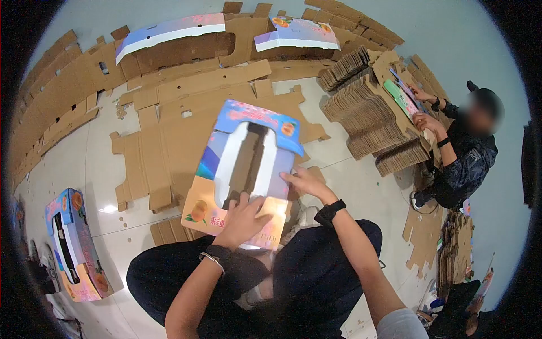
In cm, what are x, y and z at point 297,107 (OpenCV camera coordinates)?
(10.8, -24.9, 70.7)

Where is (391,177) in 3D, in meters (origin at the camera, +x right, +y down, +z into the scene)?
(0.636, 0.064, 0.761)

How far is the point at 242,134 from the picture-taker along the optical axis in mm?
486

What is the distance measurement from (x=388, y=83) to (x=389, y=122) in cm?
25.2

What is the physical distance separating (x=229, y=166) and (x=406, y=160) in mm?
748

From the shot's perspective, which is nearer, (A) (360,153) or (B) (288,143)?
(B) (288,143)

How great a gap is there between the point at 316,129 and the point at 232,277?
2.005 feet

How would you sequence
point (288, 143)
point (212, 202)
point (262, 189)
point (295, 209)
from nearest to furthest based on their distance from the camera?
point (212, 202) → point (262, 189) → point (288, 143) → point (295, 209)

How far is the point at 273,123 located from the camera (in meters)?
0.512

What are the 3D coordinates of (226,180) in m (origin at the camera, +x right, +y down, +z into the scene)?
(-0.116, 0.039, 0.428)

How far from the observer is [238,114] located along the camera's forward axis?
500 millimetres

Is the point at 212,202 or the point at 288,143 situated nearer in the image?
the point at 212,202

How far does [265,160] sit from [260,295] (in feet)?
1.250

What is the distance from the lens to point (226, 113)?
0.489m

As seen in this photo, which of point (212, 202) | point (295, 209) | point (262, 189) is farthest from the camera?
point (295, 209)

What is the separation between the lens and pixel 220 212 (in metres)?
0.388

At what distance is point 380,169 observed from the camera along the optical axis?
0.732 metres

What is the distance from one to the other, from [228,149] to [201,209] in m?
0.176

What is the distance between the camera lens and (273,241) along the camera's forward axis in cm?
39.8

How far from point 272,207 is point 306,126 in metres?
0.401

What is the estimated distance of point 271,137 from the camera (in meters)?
0.496

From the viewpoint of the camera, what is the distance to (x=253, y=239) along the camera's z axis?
0.391 m
